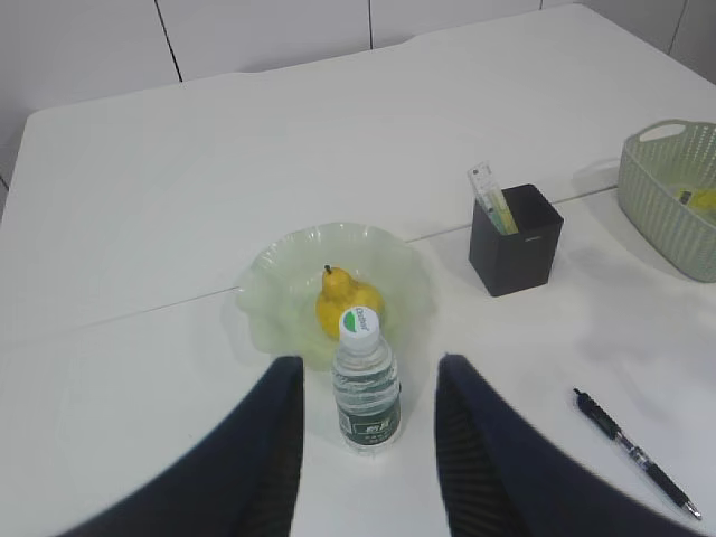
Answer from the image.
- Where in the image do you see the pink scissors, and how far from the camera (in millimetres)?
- I can't tell, because I don't see any pink scissors.
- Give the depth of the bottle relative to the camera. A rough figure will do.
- 452 mm, roughly.
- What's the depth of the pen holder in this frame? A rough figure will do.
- Approximately 597 mm.
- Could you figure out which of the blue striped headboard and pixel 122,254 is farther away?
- I can't see the blue striped headboard here.
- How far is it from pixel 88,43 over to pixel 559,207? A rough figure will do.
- Approximately 877 mm.
